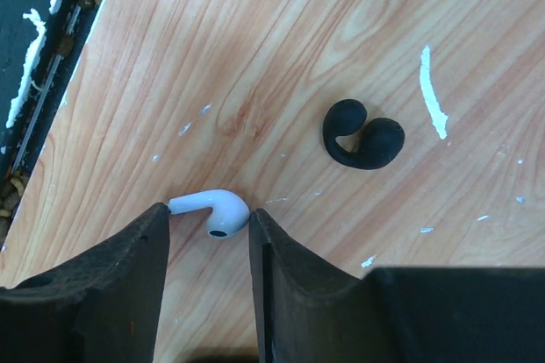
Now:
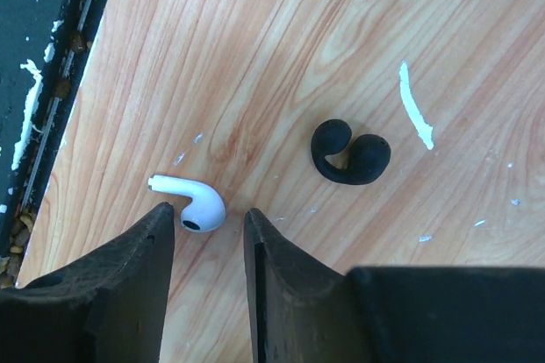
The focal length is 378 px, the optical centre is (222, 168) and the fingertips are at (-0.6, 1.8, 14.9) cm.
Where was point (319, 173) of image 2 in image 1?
[328, 154]
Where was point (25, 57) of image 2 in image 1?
[28, 6]
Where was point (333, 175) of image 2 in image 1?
[342, 158]
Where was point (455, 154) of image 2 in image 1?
[467, 146]
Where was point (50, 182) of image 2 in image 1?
[46, 144]
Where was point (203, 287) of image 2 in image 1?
[197, 262]
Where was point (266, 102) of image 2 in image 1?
[281, 75]
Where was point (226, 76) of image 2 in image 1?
[242, 44]
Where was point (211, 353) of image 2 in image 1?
[199, 331]
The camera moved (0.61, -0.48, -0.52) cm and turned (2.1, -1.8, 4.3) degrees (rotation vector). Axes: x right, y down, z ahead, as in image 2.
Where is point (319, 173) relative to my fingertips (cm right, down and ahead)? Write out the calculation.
In image 1: (328, 154)
Lens distortion: small
Corrected for the turn = (328, 154) rotated by (-2.1, 1.8, -4.3) degrees = (340, 159)
Disparity in x = 340 - 319 = 21 px
Pixels from centre = 340 - 222 = 118 px
Depth = (focal length × move right - pixels from centre × move ahead) / disparity = (378 × 0.61 - 118 × (-0.52)) / 21 = (230.58 - (-61.36)) / 21 = 291.94 / 21 = 13.9 cm
Right of the camera = (x - centre x) × depth / focal length = (319 - 222) × 13.9 / 378 = 3.6 cm
Down from the camera = (y - centre y) × depth / focal length = (173 - 168) × 13.9 / 378 = 0.2 cm
From the fingertips = (right, down, depth) - fingertips = (3.6, 0.2, 13.9) - (-0.6, 1.8, 14.9) = (4.2, -1.6, -1.0) cm
Would the fingertips close on that exact spot? maybe
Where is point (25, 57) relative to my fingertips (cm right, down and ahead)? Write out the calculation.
In image 1: (28, 6)
Lens distortion: small
Corrected for the turn = (28, 6) rotated by (-2.1, 1.8, -4.3) degrees = (35, 39)
Disparity in y = 39 - 57 = -18 px
Pixels from centre = 39 - 168 = -129 px
Depth = (focal length × move down - pixels from centre × move ahead) / disparity = (378 × (-0.48) - (-129) × (-0.52)) / (-18) = (-181.44 - 67.08) / (-18) = -248.52 / (-18) = 13.8 cm
Right of the camera = (x - centre x) × depth / focal length = (25 - 222) × 13.8 / 378 = -7.2 cm
Down from the camera = (y - centre y) × depth / focal length = (57 - 168) × 13.8 / 378 = -4.1 cm
From the fingertips = (right, down, depth) - fingertips = (-7.2, -4.1, 13.8) - (-0.6, 1.8, 14.9) = (-6.6, -5.9, -1.1) cm
Would the fingertips close on that exact spot? no
